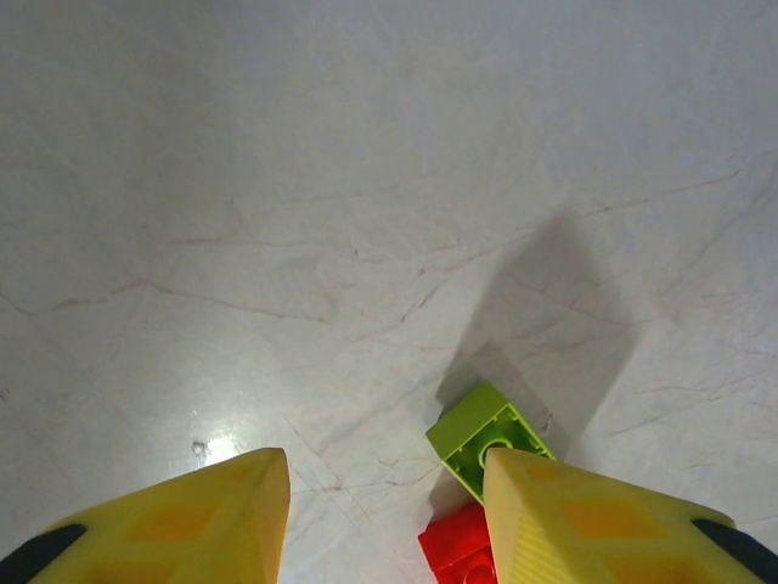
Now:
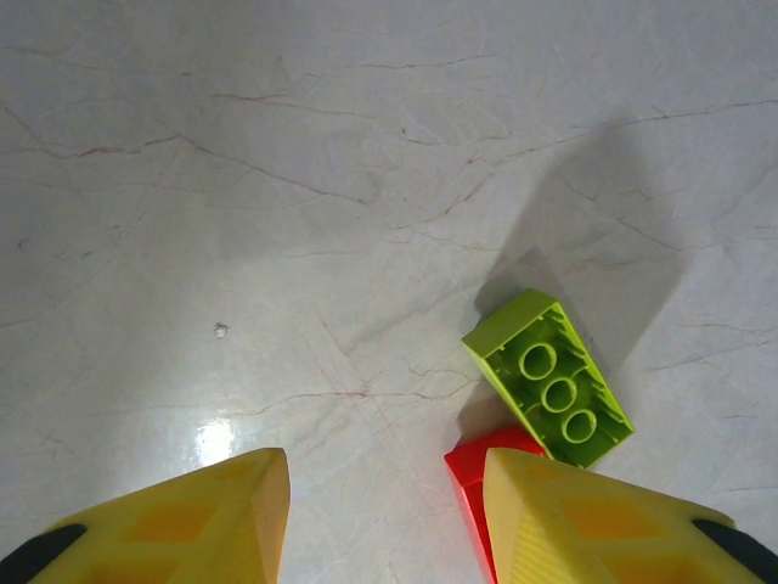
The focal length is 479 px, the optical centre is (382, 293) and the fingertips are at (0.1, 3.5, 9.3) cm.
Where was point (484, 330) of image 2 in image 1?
[446, 422]
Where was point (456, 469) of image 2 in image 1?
[428, 552]
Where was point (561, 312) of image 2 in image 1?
[513, 410]
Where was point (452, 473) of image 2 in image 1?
[426, 554]
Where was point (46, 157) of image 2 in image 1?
[19, 315]
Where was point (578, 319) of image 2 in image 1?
[536, 398]
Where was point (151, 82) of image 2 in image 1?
[111, 237]
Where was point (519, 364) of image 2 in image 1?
[478, 459]
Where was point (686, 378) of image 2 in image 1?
[645, 438]
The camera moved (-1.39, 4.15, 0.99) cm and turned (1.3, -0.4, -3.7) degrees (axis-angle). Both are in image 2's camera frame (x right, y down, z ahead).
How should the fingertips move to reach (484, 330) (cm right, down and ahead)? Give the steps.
In image 1: (446, 422)
Lens distortion: small
Corrected for the turn = (446, 422) rotated by (-1.3, 0.4, 3.7) degrees = (441, 438)
Parallax in y = 438 - 330 = 108 px
Pixels from centre = 438 - 293 = 145 px
Depth = (focal length * move down - pixels from centre * move ahead) / parallax = (479 * 4.15 - 145 * 0.99) / 108 = (1987.85 - 143.55) / 108 = 1844.3 / 108 = 17.1 cm
Right of the camera = (x - centre x) * depth / focal length = (484 - 382) * 17.1 / 479 = 3.6 cm
Down from the camera = (y - centre y) * depth / focal length = (330 - 293) * 17.1 / 479 = 1.3 cm
Offset = (right, down, depth) - fingertips = (3.6, 1.3, 17.1) - (0.1, 3.5, 9.3) = (3.5, -2.2, 7.8) cm
Between the fingers? no
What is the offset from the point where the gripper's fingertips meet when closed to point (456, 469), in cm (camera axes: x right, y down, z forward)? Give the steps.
In image 1: (428, 552)
Lens distortion: small
Corrected for the turn = (428, 552) rotated by (-1.3, 0.4, 3.7) degrees = (415, 569)
Parallax in y = 569 - 469 = 100 px
Pixels from centre = 569 - 293 = 276 px
Depth = (focal length * move down - pixels from centre * move ahead) / parallax = (479 * 4.15 - 276 * 0.99) / 100 = (1987.85 - 273.24) / 100 = 1714.61 / 100 = 17.1 cm
Right of the camera = (x - centre x) * depth / focal length = (456 - 382) * 17.1 / 479 = 2.6 cm
Down from the camera = (y - centre y) * depth / focal length = (469 - 293) * 17.1 / 479 = 6.3 cm
Offset = (right, down, depth) - fingertips = (2.6, 6.3, 17.1) - (0.1, 3.5, 9.3) = (2.5, 2.8, 7.8) cm
Between the fingers? no
